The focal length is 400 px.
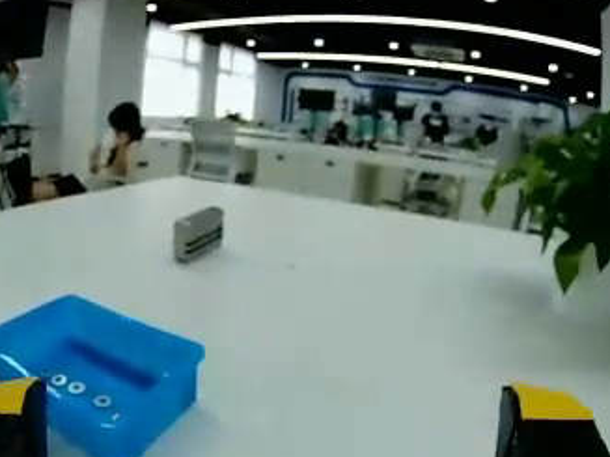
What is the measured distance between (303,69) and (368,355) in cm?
596.6

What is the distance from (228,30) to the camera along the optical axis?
206.95 inches

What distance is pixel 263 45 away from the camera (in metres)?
5.390

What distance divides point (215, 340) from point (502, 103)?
5.553 m

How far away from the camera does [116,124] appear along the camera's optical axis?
2147mm

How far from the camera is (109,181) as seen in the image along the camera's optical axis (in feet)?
7.103

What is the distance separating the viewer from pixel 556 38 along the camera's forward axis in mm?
3779

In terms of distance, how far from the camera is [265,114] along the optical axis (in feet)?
18.536

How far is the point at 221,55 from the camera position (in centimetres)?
529.0

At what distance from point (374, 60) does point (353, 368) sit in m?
5.528

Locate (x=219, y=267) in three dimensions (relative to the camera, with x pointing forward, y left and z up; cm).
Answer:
(60.2, 13.2, -6.2)

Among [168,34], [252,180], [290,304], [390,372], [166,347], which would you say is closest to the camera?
[166,347]

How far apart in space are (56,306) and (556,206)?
1.957 feet

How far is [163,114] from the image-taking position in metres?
5.358

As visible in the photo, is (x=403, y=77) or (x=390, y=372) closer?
(x=390, y=372)

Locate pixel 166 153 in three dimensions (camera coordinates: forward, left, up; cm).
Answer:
(326.1, 120.6, 64.7)

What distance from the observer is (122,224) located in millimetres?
750

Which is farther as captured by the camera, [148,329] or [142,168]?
[142,168]

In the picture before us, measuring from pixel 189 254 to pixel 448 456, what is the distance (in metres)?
0.474

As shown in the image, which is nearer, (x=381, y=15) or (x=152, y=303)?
(x=152, y=303)

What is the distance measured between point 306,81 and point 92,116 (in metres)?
3.419

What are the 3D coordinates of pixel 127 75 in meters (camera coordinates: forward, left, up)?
(3.815, 1.950, 1.684)

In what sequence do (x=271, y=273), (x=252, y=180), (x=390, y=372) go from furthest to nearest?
(x=252, y=180) > (x=271, y=273) > (x=390, y=372)
